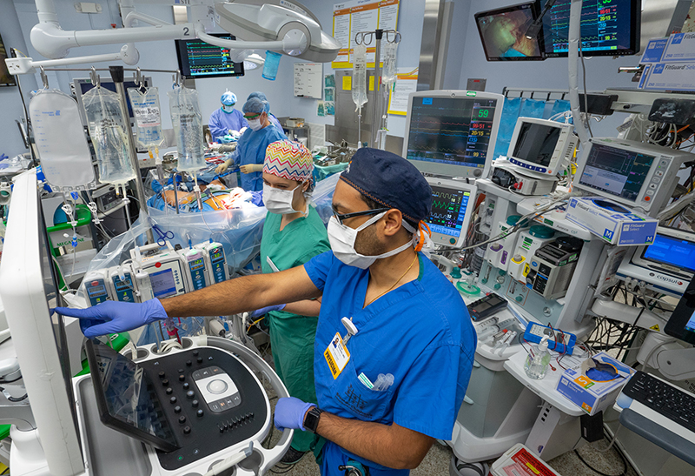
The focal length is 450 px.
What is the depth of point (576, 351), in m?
1.498
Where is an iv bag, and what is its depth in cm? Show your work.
Location: (61, 141)
Edge pixels: (44, 90), (76, 189)
Size in pixels = √((76 − 44)² + (189 − 90)²) = 104 px
True size ≈ 32.2 cm
Distance from the camera = focal length × true size / size in pixels = 450 × 32.2 / 104 = 139.3 cm
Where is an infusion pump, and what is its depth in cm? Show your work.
Location: (157, 273)
Edge pixels: (82, 287), (225, 259)
Size in pixels = √((225 − 82)² + (287 − 259)²) = 146 px
True size ≈ 41.2 cm
Distance from the camera = focal length × true size / size in pixels = 450 × 41.2 / 146 = 127.0 cm
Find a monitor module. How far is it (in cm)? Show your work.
Location: (452, 131)
Edge pixels: (403, 143), (499, 121)
Size in pixels = √((499 − 403)² + (143 − 121)²) = 98 px
True size ≈ 38.8 cm
Distance from the camera = focal length × true size / size in pixels = 450 × 38.8 / 98 = 178.2 cm
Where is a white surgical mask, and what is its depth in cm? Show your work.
Location: (347, 243)
Edge pixels: (328, 236), (407, 249)
Size in pixels = √((407 − 328)² + (249 − 236)²) = 80 px
True size ≈ 17.8 cm
Distance from the camera = focal length × true size / size in pixels = 450 × 17.8 / 80 = 100.1 cm
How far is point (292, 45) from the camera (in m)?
0.959
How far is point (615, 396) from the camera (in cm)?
133.1
